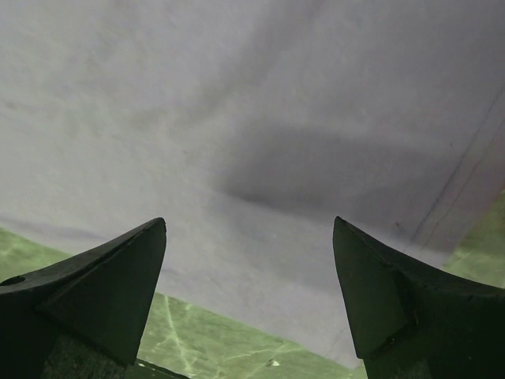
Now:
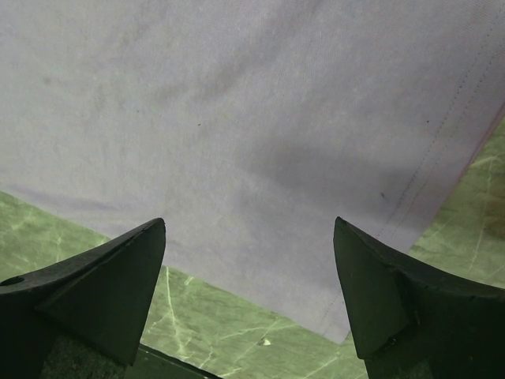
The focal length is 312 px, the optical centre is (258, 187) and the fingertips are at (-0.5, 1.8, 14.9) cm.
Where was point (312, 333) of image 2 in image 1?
[323, 357]
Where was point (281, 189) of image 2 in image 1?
[282, 218]
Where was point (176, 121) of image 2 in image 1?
[158, 148]
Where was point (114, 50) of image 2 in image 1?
[79, 71]
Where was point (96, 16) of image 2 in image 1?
[55, 33]
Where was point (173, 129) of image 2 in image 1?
[157, 155]
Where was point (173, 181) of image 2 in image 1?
[162, 209]
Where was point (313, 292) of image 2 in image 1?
[322, 319]
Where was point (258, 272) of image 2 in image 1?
[261, 300]
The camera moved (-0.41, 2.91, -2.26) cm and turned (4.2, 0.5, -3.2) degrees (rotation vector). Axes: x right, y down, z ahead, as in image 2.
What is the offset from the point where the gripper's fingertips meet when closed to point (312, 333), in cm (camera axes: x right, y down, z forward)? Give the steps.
In image 1: (323, 357)
Lens distortion: small
Without the rotation = (323, 357) rotated by (-4.2, -0.5, 3.2) degrees = (312, 391)
Shift in y = 391 - 333 = 58 px
Pixels from centre = 391 - 187 = 204 px
Depth = (focal length * move down - pixels from centre * move ahead) / shift = (312 * 2.91 - 204 * (-2.26)) / 58 = (907.92 - (-461.04)) / 58 = 1368.96 / 58 = 23.6 cm
Right of the camera = (x - centre x) * depth / focal length = (312 - 258) * 23.6 / 312 = 4.1 cm
Down from the camera = (y - centre y) * depth / focal length = (333 - 187) * 23.6 / 312 = 11.0 cm
From the fingertips = (right, down, depth) - fingertips = (4.1, 11.0, 23.6) - (-0.5, 1.8, 14.9) = (4.6, 9.2, 8.7) cm
Between the fingers? no
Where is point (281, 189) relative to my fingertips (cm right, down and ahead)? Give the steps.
In image 1: (282, 218)
Lens distortion: small
Without the rotation = (282, 218) rotated by (-4.2, -0.5, 3.2) degrees = (277, 243)
Shift in y = 243 - 189 = 54 px
Pixels from centre = 243 - 187 = 56 px
Depth = (focal length * move down - pixels from centre * move ahead) / shift = (312 * 2.91 - 56 * (-2.26)) / 54 = (907.92 - (-126.56)) / 54 = 1034.48 / 54 = 19.2 cm
Right of the camera = (x - centre x) * depth / focal length = (281 - 258) * 19.2 / 312 = 1.4 cm
Down from the camera = (y - centre y) * depth / focal length = (189 - 187) * 19.2 / 312 = 0.1 cm
From the fingertips = (right, down, depth) - fingertips = (1.4, 0.1, 19.2) - (-0.5, 1.8, 14.9) = (1.9, -1.7, 4.3) cm
Between the fingers? no
